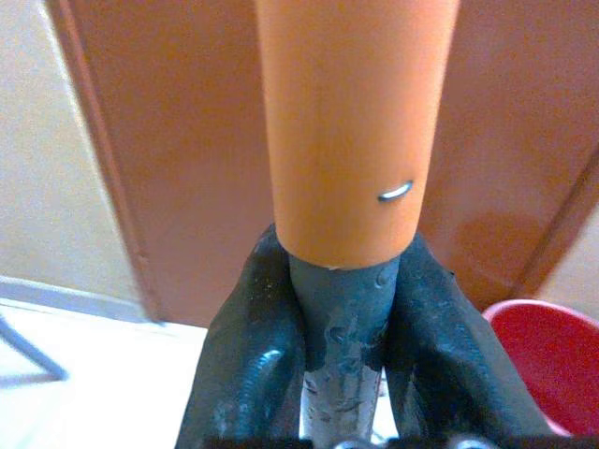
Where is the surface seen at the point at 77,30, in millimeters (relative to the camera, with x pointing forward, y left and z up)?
(549, 329, 281)

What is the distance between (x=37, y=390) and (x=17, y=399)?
39 millimetres

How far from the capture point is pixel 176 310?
93.2 cm

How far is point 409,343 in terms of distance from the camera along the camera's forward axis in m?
0.06

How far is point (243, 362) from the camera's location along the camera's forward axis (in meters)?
0.06

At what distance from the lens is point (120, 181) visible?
2.327ft

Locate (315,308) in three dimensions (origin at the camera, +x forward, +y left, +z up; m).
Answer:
(0.067, -0.002, -0.015)

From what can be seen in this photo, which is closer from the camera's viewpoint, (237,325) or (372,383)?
(237,325)

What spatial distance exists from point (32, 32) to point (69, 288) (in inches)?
25.47

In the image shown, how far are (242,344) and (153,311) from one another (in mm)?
982

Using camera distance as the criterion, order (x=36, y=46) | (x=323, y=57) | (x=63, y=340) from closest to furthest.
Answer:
1. (x=323, y=57)
2. (x=36, y=46)
3. (x=63, y=340)

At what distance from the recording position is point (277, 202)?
0.206 feet

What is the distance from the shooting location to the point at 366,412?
0.09m

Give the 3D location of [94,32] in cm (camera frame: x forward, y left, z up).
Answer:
(55.0, 30.6, 27.9)

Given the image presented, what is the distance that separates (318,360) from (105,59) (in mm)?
648

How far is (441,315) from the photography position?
61 mm

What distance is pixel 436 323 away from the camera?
0.06 metres

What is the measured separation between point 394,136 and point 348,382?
5.2 cm

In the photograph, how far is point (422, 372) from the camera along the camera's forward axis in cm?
6.1

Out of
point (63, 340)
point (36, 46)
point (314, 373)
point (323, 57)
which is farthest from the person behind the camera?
point (63, 340)

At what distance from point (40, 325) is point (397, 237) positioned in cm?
114.1

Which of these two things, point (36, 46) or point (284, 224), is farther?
point (36, 46)
